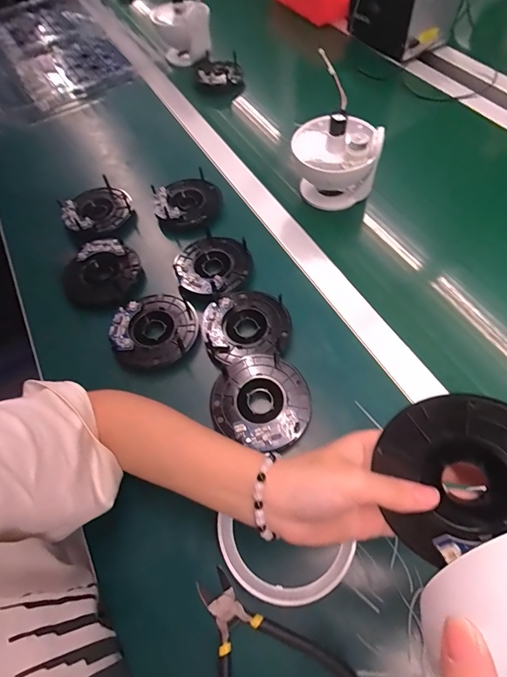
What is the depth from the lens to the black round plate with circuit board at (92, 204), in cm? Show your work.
Edges: (66, 228), (127, 192)
Actual span parallel to the image plane ≈ 10.4 cm
Apparent span = √((127 - 66)² + (228 - 192)²) = 71 px
Focal length ≈ 380 px
Depth = focal length × actual span / apparent span = 380 × 10.4 / 71 = 55.7 cm
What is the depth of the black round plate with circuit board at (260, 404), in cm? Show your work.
Edges: (209, 403), (311, 403)
Actual span parallel to the image plane ≈ 10.6 cm
Apparent span = 311 - 209 = 102 px
Depth = focal length × actual span / apparent span = 380 × 10.6 / 102 = 39.5 cm
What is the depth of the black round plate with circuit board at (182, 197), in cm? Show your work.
Edges: (155, 215), (220, 190)
Actual span parallel to the image plane ≈ 10.3 cm
Apparent span = √((220 - 155)² + (215 - 190)²) = 70 px
Depth = focal length × actual span / apparent span = 380 × 10.3 / 70 = 55.9 cm
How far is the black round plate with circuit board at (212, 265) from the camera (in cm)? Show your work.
Edges: (172, 265), (253, 265)
Actual span parallel to the image plane ≈ 10.4 cm
Apparent span = 253 - 172 = 81 px
Depth = focal length × actual span / apparent span = 380 × 10.4 / 81 = 48.8 cm
